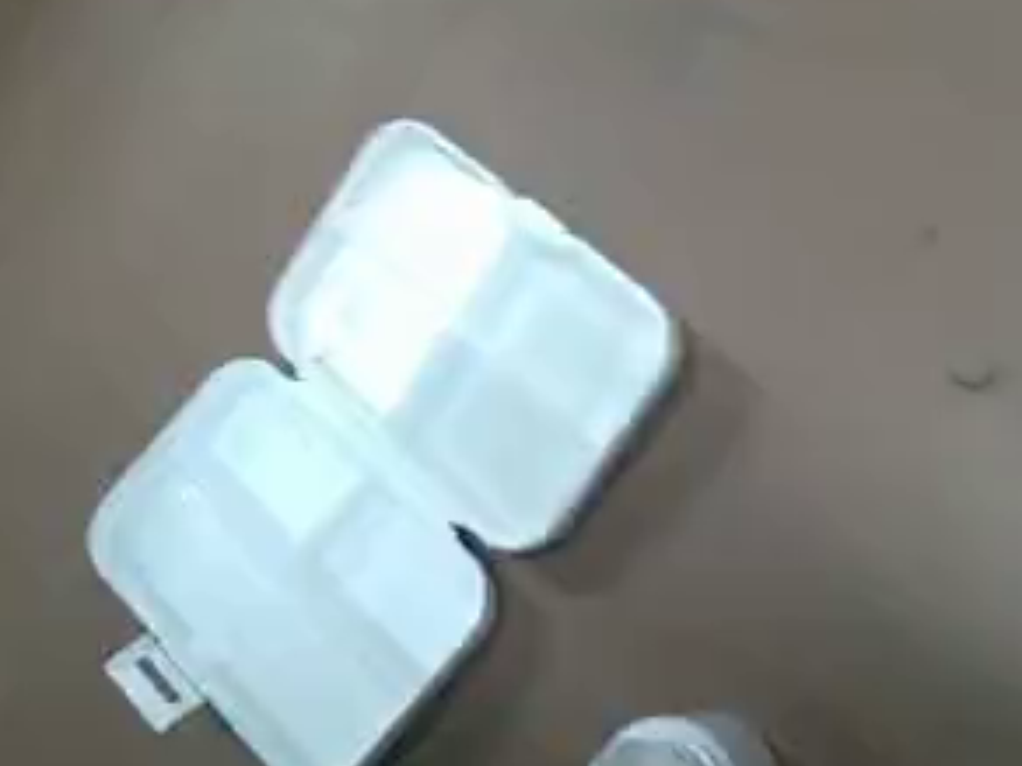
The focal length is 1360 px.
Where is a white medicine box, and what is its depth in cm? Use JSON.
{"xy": [481, 362], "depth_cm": 34.7}
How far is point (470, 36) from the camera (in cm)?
38.7
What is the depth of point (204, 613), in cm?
36.4
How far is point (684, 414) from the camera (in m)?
0.34
